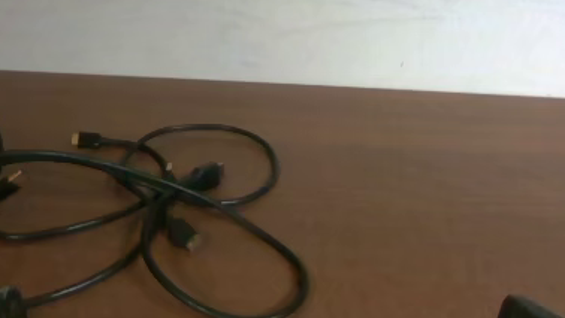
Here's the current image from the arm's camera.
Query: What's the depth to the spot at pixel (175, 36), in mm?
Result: 601
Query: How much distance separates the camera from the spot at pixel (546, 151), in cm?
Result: 50.7
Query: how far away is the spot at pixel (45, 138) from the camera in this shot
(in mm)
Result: 485
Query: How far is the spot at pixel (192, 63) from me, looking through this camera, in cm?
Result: 62.0
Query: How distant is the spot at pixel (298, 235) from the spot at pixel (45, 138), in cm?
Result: 28.6
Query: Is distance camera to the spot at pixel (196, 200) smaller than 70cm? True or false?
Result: True
